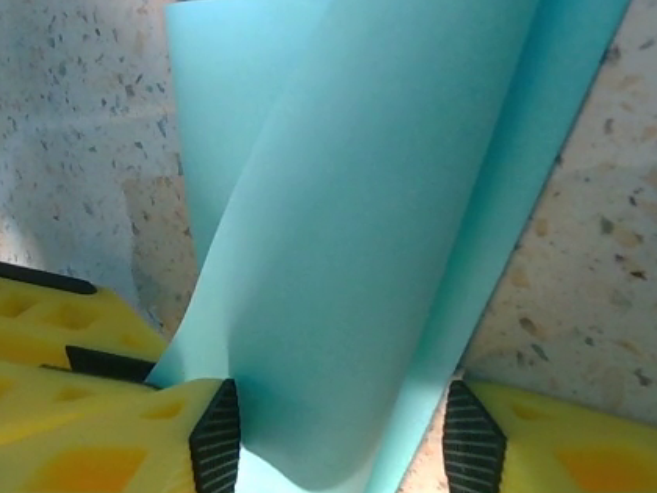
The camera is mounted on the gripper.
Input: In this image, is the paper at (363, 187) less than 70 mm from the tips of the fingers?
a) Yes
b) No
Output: a)
